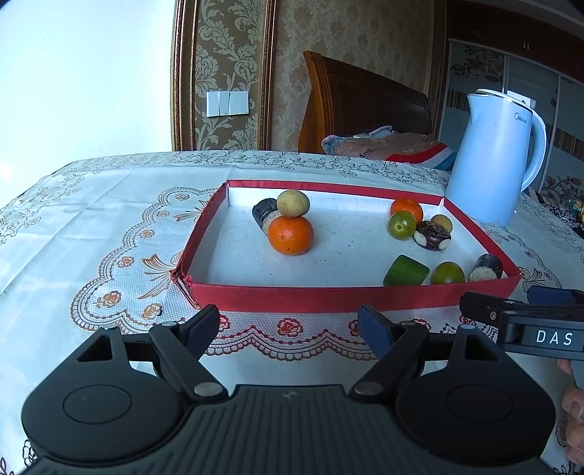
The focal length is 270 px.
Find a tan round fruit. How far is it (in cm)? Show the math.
Pixel: (293, 204)
Edge pixels: (277, 207), (309, 198)
Size in the image = √((309 - 277)² + (207 - 198)²) = 33 px
Physical size ≈ 3.0 cm
Depth = focal length × physical size / size in the image = 270 × 3.0 / 33 = 24.5 cm
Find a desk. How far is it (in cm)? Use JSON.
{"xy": [91, 227], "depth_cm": 28.4}
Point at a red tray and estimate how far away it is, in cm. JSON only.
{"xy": [321, 298], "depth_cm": 19.0}
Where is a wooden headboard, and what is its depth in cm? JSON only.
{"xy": [365, 102], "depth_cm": 136.8}
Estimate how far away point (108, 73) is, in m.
0.567
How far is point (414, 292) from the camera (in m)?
0.195
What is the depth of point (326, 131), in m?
1.156
